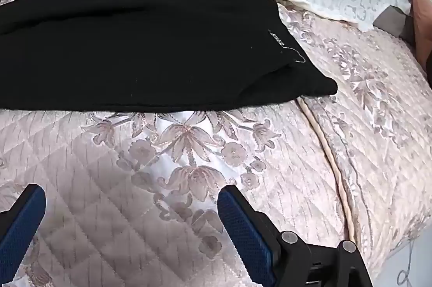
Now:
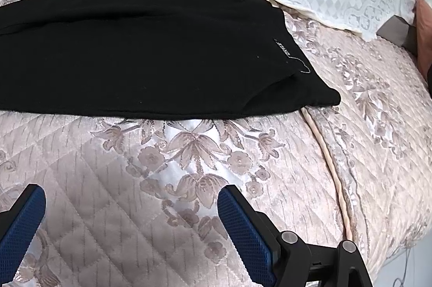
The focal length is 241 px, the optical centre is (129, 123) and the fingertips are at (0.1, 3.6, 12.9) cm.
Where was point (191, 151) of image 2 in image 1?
[183, 144]
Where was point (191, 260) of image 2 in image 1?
[185, 255]
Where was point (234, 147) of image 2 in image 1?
[227, 138]
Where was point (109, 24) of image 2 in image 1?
[101, 21]
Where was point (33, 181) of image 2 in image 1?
[26, 178]
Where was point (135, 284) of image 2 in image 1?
[127, 281]
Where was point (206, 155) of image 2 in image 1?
[198, 147]
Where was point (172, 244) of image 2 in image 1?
[165, 239]
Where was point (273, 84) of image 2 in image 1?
[267, 74]
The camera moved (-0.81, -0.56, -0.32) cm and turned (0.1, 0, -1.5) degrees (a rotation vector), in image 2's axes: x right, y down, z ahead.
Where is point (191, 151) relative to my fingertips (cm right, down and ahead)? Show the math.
In image 1: (183, 144)
Lens distortion: small
Without the rotation = (183, 144) rotated by (-0.1, 0, 1.5) degrees = (182, 146)
Disparity in x = 182 − 191 = -9 px, too small to triangulate
Estimated depth ≈ 20.0 cm
Right of the camera ≈ 5.4 cm
Down from the camera ≈ 2.5 cm
Offset = (right, down, depth) − fingertips = (5.4, 2.5, 20.0) − (0.1, 3.6, 12.9) = (5.3, -1.1, 7.1) cm
Is that point where the fingertips would close? no
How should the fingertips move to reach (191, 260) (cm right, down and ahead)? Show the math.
In image 1: (185, 255)
Lens distortion: too large to triangulate
Estimated depth ≈ 14.9 cm
Right of the camera ≈ 4.5 cm
Down from the camera ≈ 9.9 cm
Offset = (right, down, depth) − fingertips = (4.5, 9.9, 14.9) − (0.1, 3.6, 12.9) = (4.4, 6.3, 2.0) cm
Is that point where the fingertips would close? no
